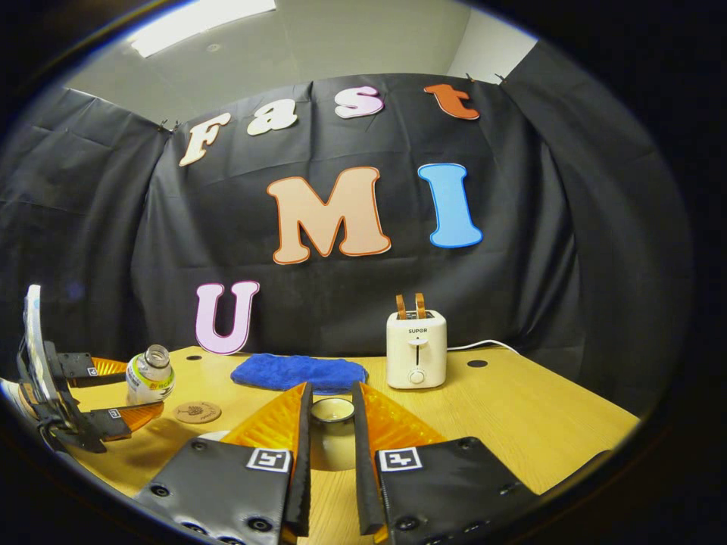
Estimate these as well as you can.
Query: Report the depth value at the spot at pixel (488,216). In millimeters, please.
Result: 673 millimeters.
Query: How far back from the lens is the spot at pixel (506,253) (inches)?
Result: 25.5 inches.
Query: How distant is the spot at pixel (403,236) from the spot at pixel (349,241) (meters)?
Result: 0.164 meters.
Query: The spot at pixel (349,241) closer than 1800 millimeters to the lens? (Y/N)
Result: Y.
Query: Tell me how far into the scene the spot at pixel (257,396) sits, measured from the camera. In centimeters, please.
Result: 42.7 centimeters.
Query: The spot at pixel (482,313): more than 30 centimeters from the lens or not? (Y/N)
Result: Y.
